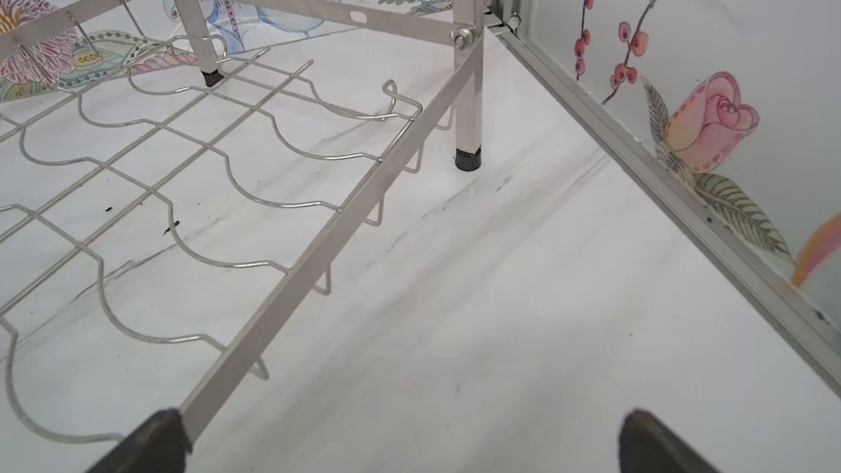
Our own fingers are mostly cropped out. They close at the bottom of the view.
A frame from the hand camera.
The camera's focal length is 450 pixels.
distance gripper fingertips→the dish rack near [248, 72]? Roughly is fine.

Approximately 35 cm.

